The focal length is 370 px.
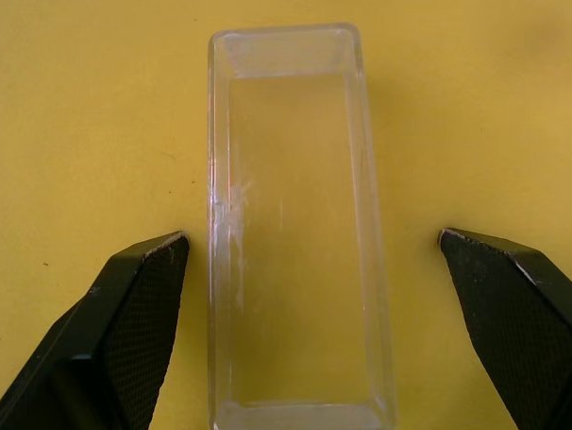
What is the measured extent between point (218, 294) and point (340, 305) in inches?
1.26

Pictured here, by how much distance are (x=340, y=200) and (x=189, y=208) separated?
42mm

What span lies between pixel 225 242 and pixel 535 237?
8.7 centimetres

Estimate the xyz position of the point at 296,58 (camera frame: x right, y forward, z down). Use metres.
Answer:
(0.003, 0.106, -0.046)

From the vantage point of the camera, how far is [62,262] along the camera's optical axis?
0.103 meters

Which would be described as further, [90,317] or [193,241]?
[193,241]

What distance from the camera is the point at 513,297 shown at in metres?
0.071

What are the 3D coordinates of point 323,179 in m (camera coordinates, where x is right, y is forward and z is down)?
(0.010, 0.102, -0.010)

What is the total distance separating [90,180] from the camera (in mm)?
107

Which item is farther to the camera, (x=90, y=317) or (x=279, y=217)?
(x=279, y=217)

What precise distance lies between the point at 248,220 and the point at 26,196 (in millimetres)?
68

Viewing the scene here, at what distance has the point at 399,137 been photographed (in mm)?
108

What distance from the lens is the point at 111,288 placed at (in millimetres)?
66

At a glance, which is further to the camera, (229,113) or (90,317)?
(229,113)

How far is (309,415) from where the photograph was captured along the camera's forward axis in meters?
0.087

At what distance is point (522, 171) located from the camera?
10.6 cm

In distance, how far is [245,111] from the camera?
0.348 feet

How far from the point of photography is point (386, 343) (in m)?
0.094

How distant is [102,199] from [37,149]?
2.8 cm

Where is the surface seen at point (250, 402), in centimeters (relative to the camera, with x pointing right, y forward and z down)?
(-0.9, 9.1, 4.7)

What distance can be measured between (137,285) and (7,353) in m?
0.063
